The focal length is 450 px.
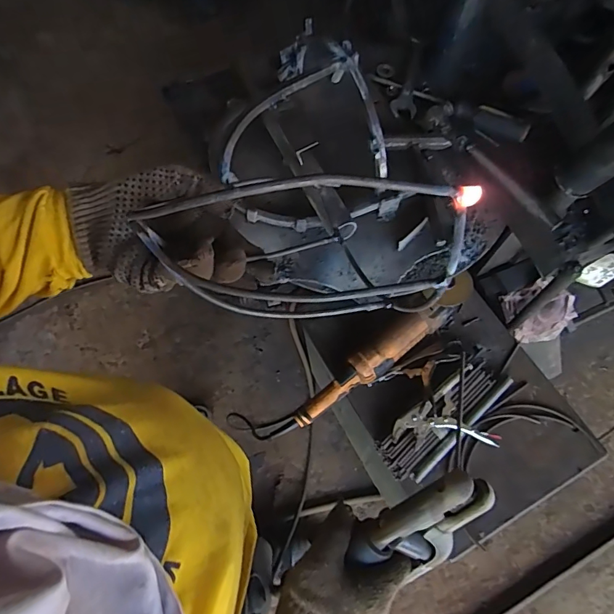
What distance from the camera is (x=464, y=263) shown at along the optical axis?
563 millimetres

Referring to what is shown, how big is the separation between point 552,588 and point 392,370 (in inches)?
30.68

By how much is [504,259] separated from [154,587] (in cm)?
108.0

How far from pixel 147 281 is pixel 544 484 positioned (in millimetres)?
687

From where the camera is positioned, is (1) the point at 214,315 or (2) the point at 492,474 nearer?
(2) the point at 492,474

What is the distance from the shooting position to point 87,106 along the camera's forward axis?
214.8 centimetres

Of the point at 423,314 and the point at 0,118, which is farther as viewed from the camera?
the point at 0,118

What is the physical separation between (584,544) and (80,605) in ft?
4.20

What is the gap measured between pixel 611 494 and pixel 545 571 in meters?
0.27

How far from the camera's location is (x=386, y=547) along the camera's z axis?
39.6cm

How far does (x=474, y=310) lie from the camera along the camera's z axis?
848 mm

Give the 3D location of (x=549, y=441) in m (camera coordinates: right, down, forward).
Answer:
(0.401, 0.222, 0.745)

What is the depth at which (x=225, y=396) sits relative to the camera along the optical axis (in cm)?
132.5

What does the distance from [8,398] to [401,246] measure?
41.9 centimetres

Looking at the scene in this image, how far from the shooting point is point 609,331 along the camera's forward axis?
134.5cm

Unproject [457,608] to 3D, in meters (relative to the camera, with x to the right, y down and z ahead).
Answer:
(0.370, 0.740, 1.108)

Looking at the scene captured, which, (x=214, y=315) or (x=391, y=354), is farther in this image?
(x=214, y=315)

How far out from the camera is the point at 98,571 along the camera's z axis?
21.7cm

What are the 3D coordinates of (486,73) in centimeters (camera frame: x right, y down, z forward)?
(27.4, -35.7, 68.8)

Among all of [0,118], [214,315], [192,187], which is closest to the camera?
[192,187]

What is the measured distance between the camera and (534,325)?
1.10 meters

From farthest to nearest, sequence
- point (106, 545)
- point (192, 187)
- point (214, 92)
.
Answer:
point (214, 92) > point (192, 187) > point (106, 545)

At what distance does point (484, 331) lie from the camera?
0.83m
